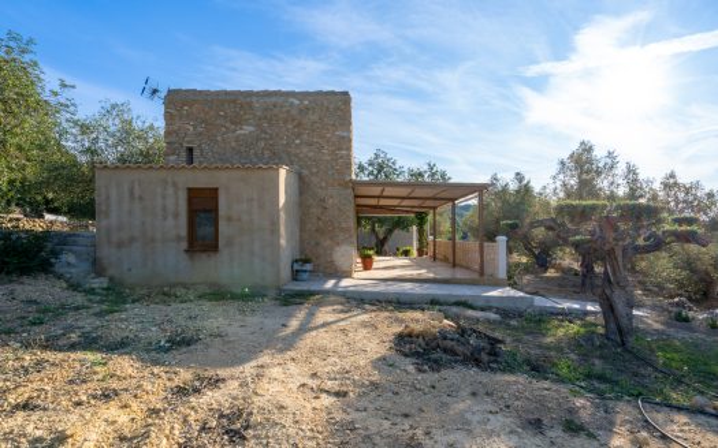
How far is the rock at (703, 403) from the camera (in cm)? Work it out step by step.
Endpoints: (691, 399), (716, 405)
Physical size ≈ 29.3 cm
Apparent size = sqrt((716 - 691)^2 + (405 - 399)^2) = 26 px
Focal length ≈ 440 px
Depth = focal length * physical size / apparent size = 440 * 29.3 / 26 = 495.8 cm
